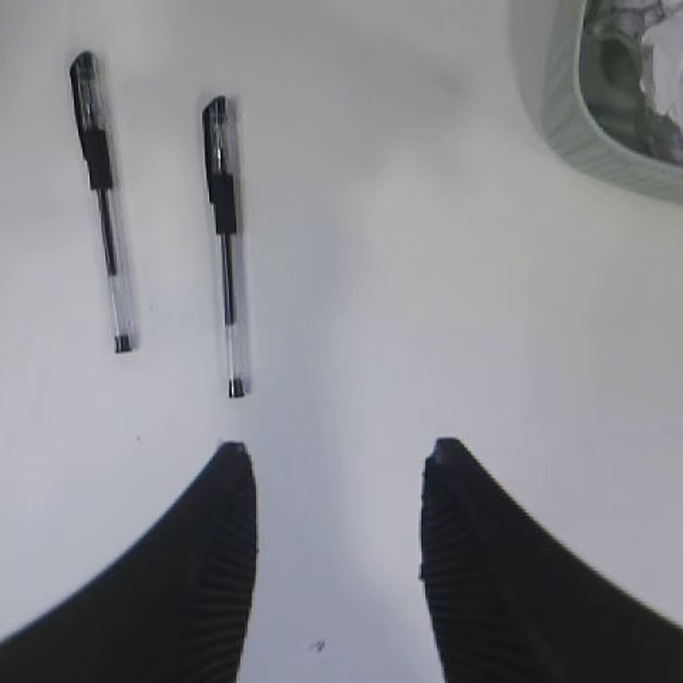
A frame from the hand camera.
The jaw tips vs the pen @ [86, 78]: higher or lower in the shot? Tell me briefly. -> In the shot, the jaw tips appear lower than the pen @ [86, 78].
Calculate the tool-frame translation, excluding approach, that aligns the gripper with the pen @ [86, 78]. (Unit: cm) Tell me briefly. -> Shift 11.6 centimeters left and 3.6 centimeters up.
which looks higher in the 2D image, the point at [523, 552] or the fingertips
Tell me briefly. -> The fingertips are higher in the 2D image.
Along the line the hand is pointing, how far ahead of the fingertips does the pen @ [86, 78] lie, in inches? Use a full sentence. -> The remaining forward travel before the fingers are even with the pen @ [86, 78] is 10.5 inches.
